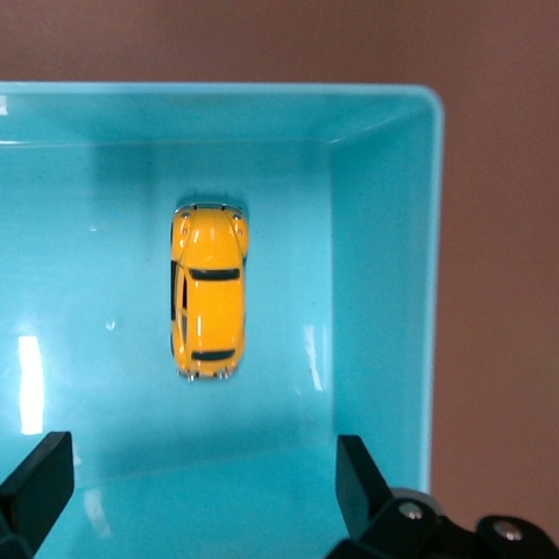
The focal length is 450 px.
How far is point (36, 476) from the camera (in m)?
0.123
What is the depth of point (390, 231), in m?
0.259
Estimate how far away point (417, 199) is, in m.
0.236
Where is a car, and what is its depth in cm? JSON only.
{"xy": [209, 235], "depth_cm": 26.3}
